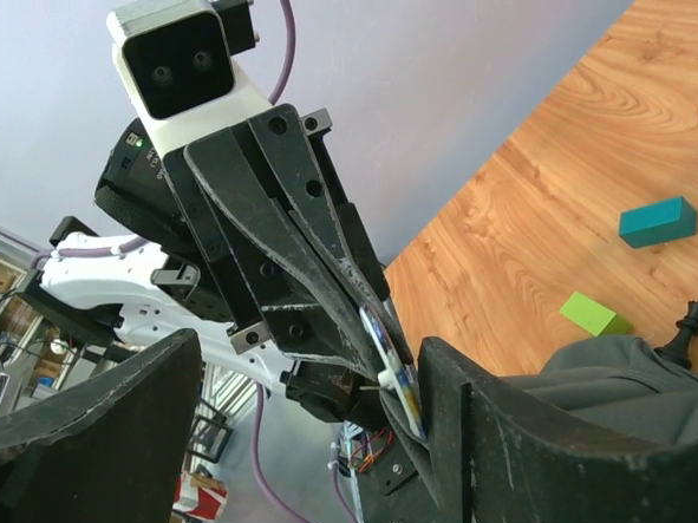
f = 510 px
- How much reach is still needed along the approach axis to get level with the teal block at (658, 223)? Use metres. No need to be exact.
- 0.22 metres along the approach axis.
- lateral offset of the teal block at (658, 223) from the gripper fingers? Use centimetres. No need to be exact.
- Probably 28 centimetres right.
